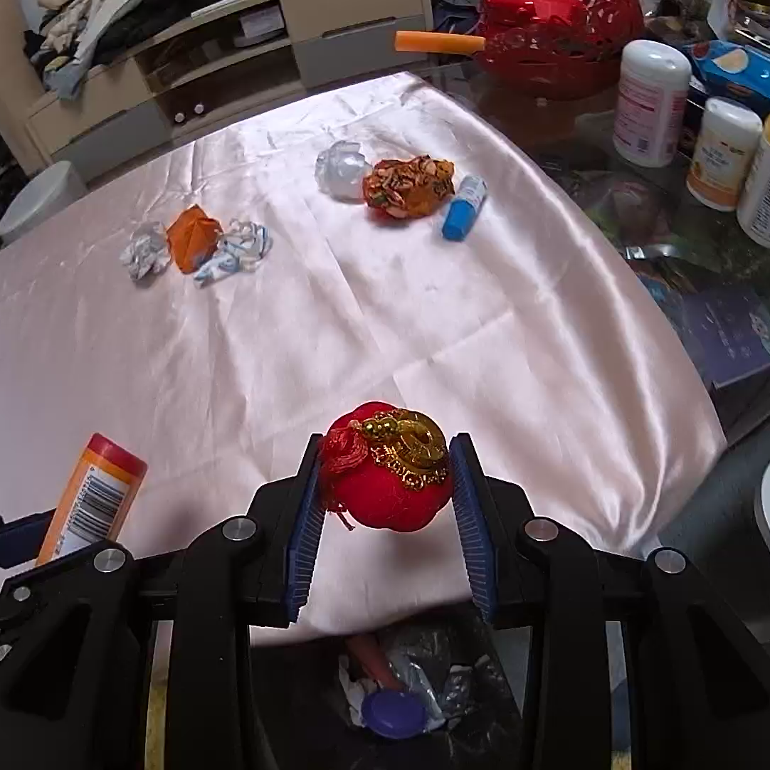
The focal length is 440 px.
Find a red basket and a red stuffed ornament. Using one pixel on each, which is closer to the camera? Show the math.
Red basket: pixel (558, 45), depth ≈ 31.1 cm
Red stuffed ornament: pixel (387, 479), depth ≈ 10.3 cm
Compare the depths: 10.3 < 31.1
Answer: red stuffed ornament
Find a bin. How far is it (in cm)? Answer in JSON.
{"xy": [408, 692], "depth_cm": 38.0}
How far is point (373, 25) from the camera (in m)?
1.201
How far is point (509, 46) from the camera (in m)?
0.331
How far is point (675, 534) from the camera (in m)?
0.454
